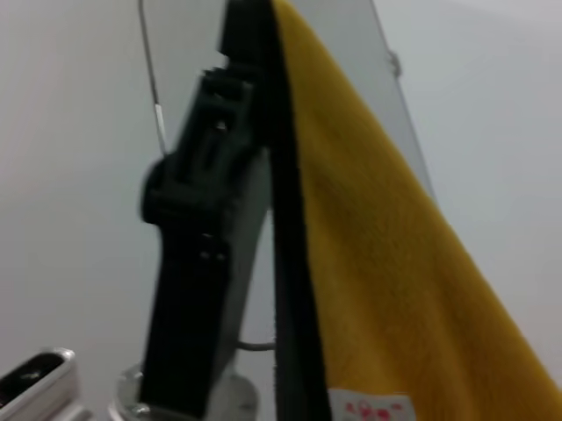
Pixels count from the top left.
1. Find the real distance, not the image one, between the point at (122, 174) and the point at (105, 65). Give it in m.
I'd say 0.175 m.
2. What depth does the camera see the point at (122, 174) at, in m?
That's 0.744 m.
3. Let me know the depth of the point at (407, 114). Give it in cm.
The depth is 90.1 cm.
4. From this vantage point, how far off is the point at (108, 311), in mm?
681 mm.
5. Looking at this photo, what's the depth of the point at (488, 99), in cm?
Somewhere near 74.5 cm.
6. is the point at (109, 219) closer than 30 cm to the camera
No
